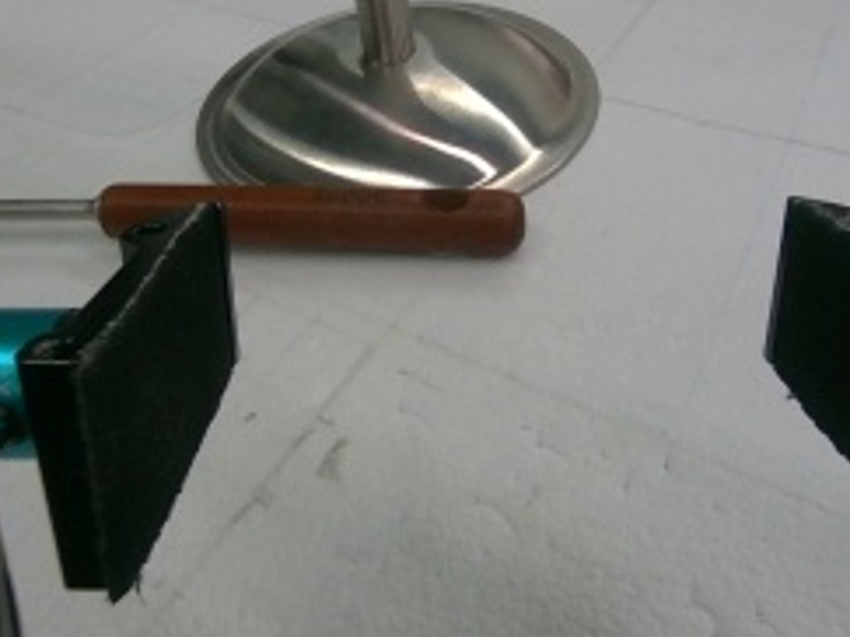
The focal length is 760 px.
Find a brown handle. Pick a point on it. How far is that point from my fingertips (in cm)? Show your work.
Where the fingertips would meet: at (481, 275), depth: about 11.2 cm
Brown handle: at (456, 222), depth: about 20.7 cm
Ahead = object depth - fingertip depth = 20.7 - 11.2 = 9.5 cm
Right of the fingertips: about 0.1 cm
Down from the fingertips: about -0.7 cm
Distance = sqrt(ahead^2 + right^2 + down^2) = sqrt(9.5^2 + 0.1^2 + (-0.7)^2) = 9.5 cm
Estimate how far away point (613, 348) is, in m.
0.187
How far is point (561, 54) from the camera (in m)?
0.284
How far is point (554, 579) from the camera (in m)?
0.147
